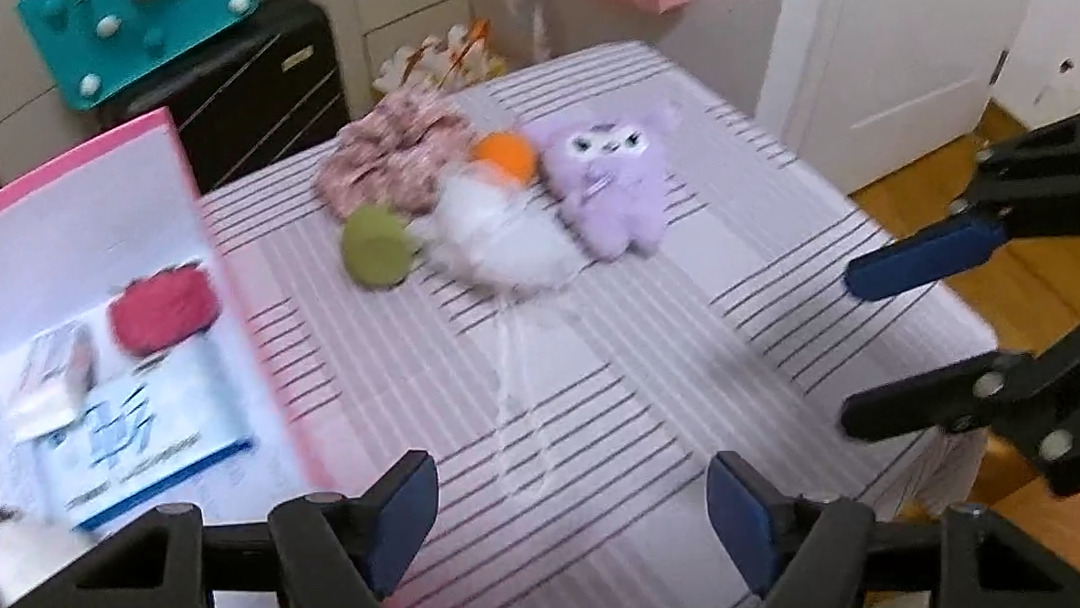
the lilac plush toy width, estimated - 7 cm
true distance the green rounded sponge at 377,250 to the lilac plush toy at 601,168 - 14 cm
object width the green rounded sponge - 4 cm
